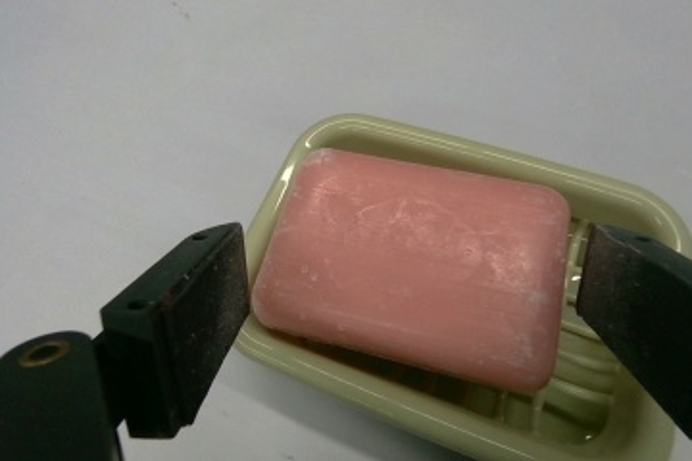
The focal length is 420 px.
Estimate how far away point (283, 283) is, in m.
0.106
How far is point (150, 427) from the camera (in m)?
0.066
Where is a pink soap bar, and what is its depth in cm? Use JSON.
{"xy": [414, 267], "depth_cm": 10.4}
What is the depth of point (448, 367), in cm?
10.0
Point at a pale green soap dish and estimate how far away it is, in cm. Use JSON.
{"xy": [593, 417], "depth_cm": 11.4}
